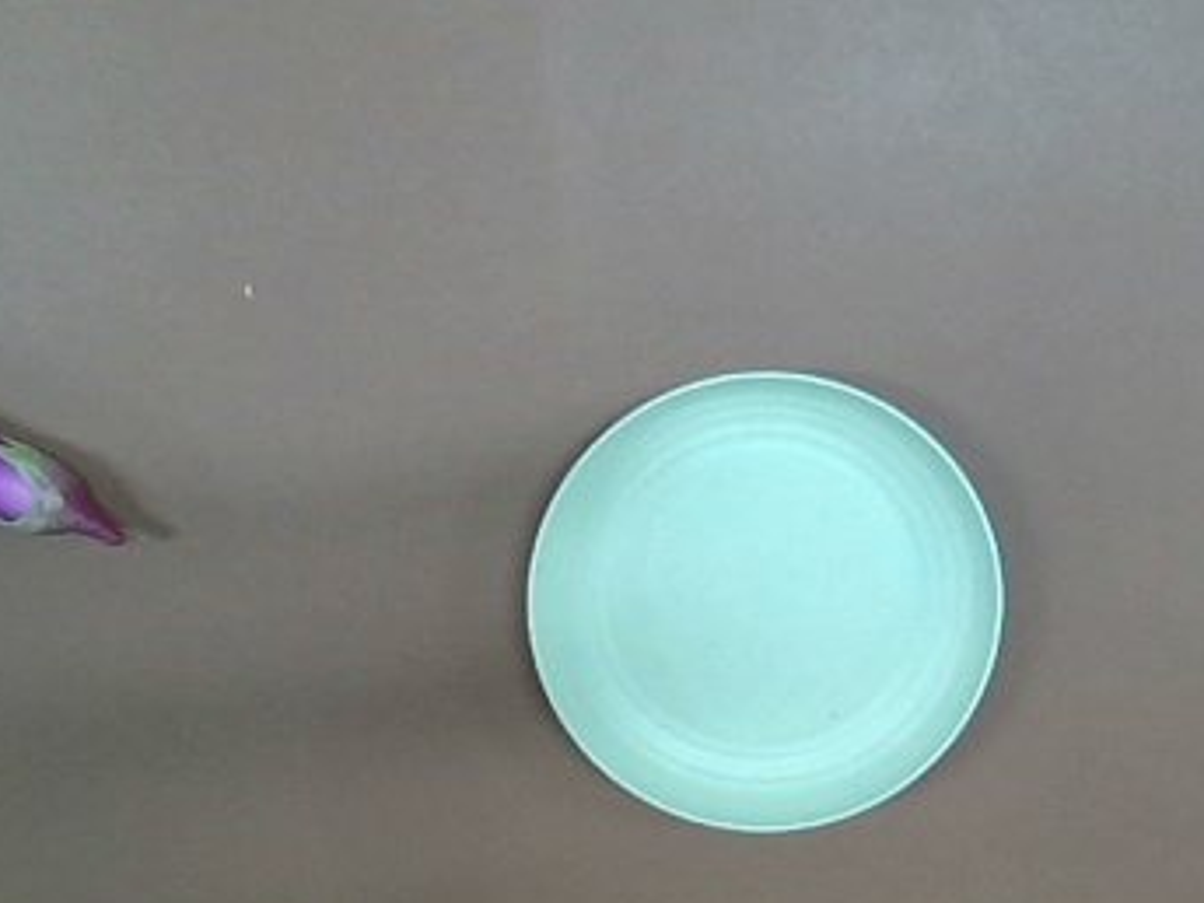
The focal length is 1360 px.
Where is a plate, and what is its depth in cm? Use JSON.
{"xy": [764, 586], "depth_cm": 65.4}
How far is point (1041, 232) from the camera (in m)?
0.628
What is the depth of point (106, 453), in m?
0.641
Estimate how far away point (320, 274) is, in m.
0.626
